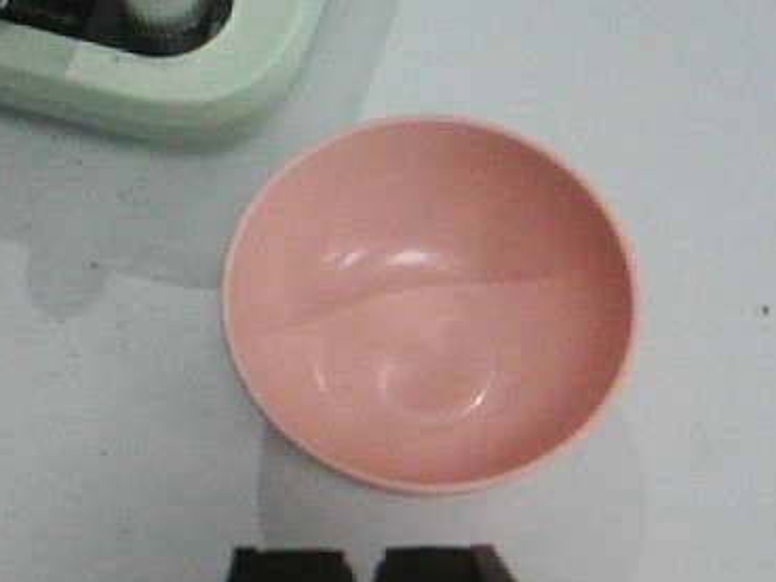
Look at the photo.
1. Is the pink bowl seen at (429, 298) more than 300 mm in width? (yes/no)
no
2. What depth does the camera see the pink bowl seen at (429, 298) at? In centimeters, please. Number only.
39.1
